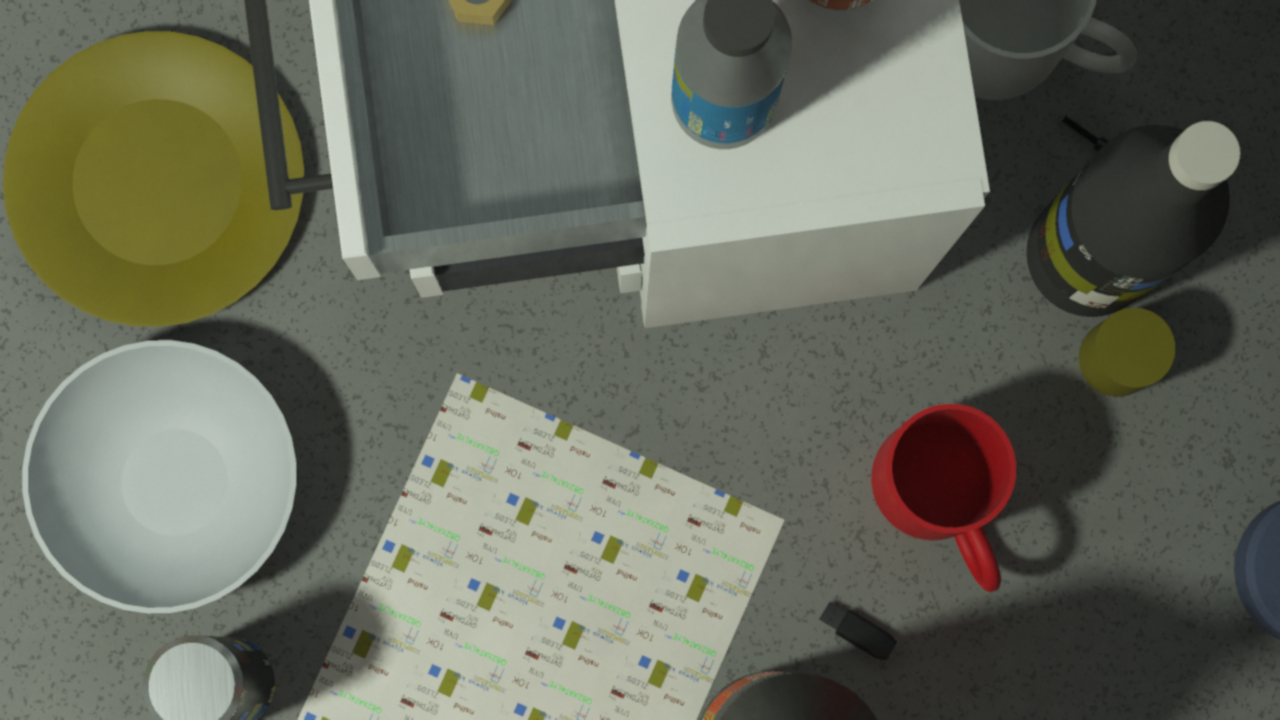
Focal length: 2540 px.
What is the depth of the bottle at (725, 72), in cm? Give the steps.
True size ≈ 4.9 cm
Edges: (673, 68), (784, 78)
Apparent size = sqrt((784 - 673)^2 + (78 - 68)^2) = 111 px
Depth = focal length * true size / apparent size = 2540 * 4.9 / 111 = 112.1 cm
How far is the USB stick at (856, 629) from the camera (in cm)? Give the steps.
True size ≈ 4.5 cm
Edges: (824, 610), (891, 651)
Apparent size = sqrt((891 - 824)^2 + (651 - 610)^2) = 79 px
Depth = focal length * true size / apparent size = 2540 * 4.5 / 79 = 144.7 cm
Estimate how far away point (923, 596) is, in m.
1.476
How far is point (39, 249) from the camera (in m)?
1.481
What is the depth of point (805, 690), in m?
1.223
